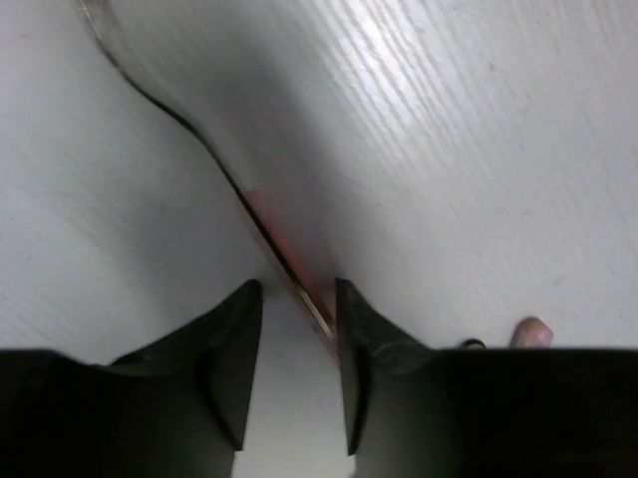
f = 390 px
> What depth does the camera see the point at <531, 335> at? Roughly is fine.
about 16cm
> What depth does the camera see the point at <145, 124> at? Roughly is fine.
about 12cm
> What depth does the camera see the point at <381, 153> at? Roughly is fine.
about 13cm
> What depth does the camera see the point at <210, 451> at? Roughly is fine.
about 10cm
